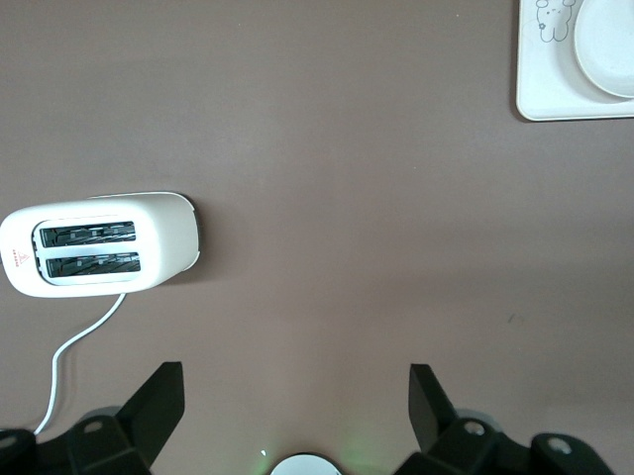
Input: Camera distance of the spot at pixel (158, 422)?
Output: 5.1in
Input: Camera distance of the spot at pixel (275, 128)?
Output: 24.8in
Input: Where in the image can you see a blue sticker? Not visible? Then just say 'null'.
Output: null
